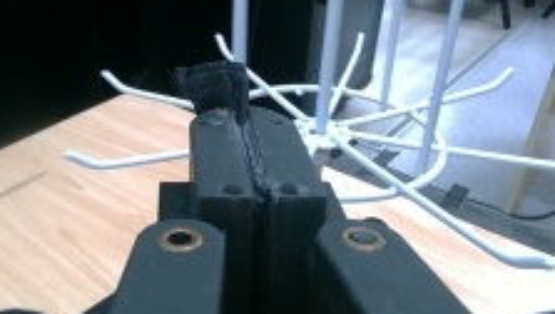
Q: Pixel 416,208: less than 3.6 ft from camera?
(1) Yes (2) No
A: (1)
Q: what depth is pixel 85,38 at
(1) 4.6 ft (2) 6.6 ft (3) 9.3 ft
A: (1)
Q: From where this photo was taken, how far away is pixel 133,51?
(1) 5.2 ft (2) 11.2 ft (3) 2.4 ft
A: (1)
